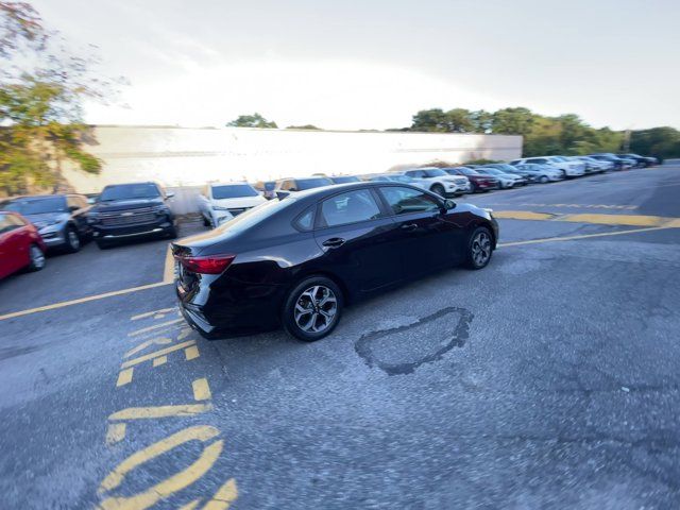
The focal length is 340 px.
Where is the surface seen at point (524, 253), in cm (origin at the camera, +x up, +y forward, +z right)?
(3, 621, 334)

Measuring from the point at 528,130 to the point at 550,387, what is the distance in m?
81.6

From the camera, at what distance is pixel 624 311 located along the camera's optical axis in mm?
3762

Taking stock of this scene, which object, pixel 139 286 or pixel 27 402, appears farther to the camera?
pixel 139 286

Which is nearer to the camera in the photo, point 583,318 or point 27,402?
point 27,402

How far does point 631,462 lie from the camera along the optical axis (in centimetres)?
197

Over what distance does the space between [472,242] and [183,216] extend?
586 inches

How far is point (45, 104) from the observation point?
16875 mm

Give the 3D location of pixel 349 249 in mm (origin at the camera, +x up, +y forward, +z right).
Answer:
(64, 3781, 100)

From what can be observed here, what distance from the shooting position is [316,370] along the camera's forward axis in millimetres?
3102

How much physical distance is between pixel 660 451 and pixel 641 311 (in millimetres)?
2289

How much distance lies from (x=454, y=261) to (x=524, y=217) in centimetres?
624

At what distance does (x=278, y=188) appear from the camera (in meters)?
13.5

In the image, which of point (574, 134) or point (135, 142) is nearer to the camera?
point (135, 142)

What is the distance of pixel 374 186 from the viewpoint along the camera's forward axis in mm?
4328

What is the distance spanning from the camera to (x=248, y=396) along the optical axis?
2811mm

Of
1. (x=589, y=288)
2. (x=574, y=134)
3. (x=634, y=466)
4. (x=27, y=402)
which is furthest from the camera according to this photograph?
(x=574, y=134)

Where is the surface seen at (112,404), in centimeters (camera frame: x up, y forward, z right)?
(-123, 284, -188)

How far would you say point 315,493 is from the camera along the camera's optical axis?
1937 mm

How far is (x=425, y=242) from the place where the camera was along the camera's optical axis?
4512 mm

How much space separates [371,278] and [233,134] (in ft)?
89.9

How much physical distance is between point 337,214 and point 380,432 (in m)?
2.32

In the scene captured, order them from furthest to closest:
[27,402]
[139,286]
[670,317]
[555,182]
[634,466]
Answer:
[555,182] → [139,286] → [670,317] → [27,402] → [634,466]
